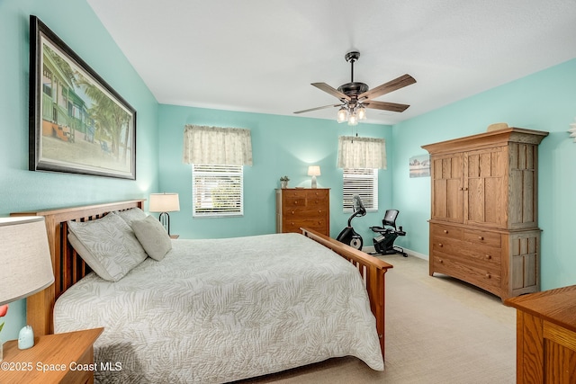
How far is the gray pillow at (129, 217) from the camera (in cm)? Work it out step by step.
Edges: (115, 213), (146, 215)
True span ≈ 29.8 cm
Span in the image = sqrt((146 - 115)^2 + (215 - 213)^2) = 31 px
Focal length ≈ 250 px
Distance from the camera = focal length * true span / span in the image = 250 * 29.8 / 31 = 240.3 cm
